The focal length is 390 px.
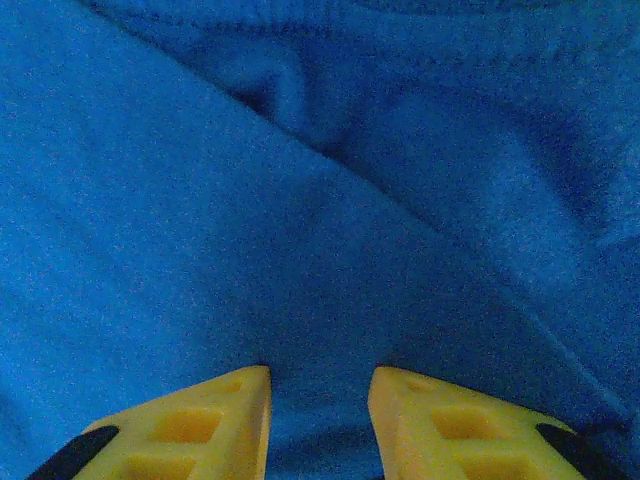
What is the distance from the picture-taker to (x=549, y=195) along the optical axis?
0.07 metres

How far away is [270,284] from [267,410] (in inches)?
1.10

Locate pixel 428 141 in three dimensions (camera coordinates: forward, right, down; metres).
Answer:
(0.067, 0.018, -0.016)

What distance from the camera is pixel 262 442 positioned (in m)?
0.08

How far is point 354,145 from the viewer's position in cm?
7.2

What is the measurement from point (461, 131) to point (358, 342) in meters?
0.05

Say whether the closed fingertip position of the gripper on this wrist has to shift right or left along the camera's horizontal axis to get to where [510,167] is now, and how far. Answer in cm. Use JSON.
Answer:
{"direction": "right", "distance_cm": 3.1}

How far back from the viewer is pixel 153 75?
0.08 m

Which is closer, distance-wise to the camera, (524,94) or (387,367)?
(524,94)

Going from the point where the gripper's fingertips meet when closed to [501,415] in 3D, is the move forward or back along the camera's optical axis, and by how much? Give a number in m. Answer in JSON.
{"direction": "back", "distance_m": 0.027}

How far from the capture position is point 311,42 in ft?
0.23

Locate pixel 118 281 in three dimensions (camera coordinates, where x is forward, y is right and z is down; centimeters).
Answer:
(9.7, -5.2, 1.1)

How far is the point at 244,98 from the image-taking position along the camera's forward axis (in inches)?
3.15

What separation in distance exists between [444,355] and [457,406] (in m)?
0.01

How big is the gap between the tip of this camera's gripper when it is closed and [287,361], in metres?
0.01

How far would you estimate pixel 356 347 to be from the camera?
3.57 inches

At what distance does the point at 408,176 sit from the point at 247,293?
0.05 m

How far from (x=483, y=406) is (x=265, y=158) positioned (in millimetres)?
61

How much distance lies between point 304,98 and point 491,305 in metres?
0.05

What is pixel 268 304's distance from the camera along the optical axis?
0.09 meters

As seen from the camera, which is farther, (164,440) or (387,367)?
(387,367)

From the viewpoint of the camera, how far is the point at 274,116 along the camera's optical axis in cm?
7.5

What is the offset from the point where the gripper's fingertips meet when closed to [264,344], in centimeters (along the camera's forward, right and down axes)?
(0.0, -1.5, -0.9)

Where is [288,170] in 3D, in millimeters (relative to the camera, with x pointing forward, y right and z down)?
(75, -7, -13)
